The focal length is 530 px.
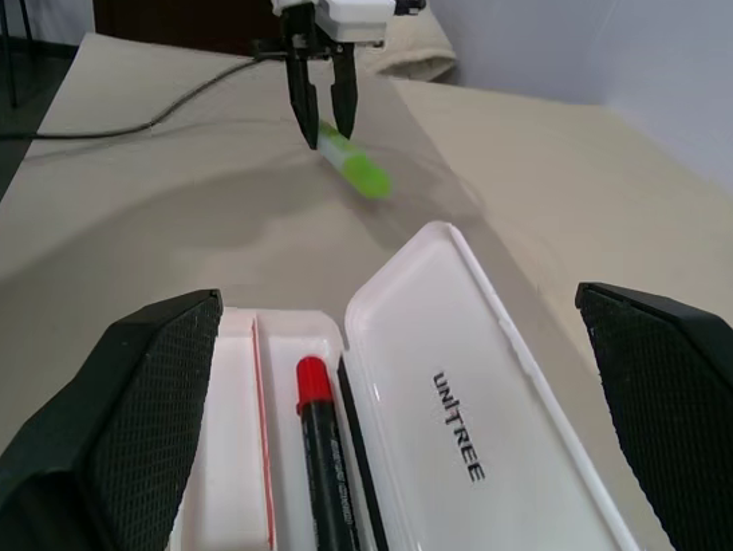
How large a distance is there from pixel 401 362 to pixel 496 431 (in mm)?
67

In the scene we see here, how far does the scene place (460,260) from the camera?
0.237 meters

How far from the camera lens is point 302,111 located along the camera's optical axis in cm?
37.7

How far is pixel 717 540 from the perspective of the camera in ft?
0.216

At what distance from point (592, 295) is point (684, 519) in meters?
0.040

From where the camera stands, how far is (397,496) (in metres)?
0.229

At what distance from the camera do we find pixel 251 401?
27.2 centimetres

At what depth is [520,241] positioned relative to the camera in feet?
1.500

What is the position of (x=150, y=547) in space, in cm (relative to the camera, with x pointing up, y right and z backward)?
(-3.6, -2.8, -6.9)

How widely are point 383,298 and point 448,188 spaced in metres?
0.256

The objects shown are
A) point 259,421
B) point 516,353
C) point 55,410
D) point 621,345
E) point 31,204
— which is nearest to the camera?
point 55,410

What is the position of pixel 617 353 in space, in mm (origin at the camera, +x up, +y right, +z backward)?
(-13, 42, -89)

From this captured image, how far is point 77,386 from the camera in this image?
6.4 centimetres

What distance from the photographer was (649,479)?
79 mm

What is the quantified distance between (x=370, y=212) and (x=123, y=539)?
0.384 m

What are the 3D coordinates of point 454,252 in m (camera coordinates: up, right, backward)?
(0.010, 0.040, -0.242)

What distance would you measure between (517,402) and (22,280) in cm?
27.5

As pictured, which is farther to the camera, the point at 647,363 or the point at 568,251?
the point at 568,251

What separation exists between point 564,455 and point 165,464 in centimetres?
13.9

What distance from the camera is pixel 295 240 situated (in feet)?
1.249

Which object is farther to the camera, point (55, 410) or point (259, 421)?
point (259, 421)

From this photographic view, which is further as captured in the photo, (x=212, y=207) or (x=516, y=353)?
(x=212, y=207)

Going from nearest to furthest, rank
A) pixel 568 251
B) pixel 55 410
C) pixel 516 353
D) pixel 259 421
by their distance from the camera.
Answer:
pixel 55 410
pixel 516 353
pixel 259 421
pixel 568 251
